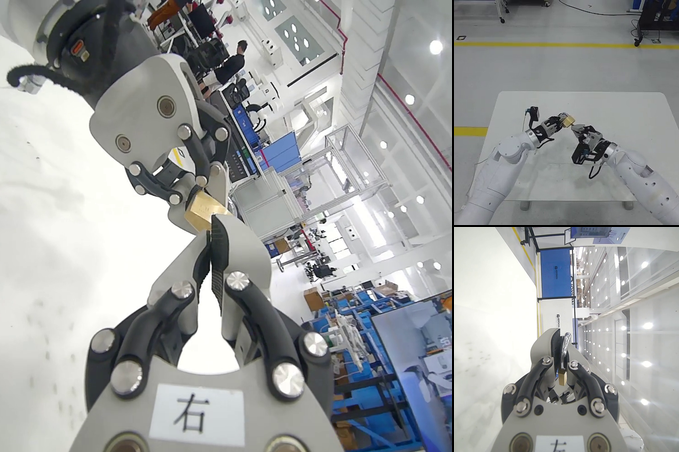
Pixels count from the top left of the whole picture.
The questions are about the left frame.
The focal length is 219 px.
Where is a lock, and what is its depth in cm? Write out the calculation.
Location: (203, 213)
Edge pixels: (194, 228), (216, 200)
Span in pixels = √((216 - 194)² + (228 - 200)²) = 36 px
Physical span ≈ 2.6 cm
Depth = focal length · physical span / span in pixels = 219 · 2.6 / 36 = 15.8 cm
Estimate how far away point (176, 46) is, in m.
4.037
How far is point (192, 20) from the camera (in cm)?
381.7
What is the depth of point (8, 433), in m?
0.146
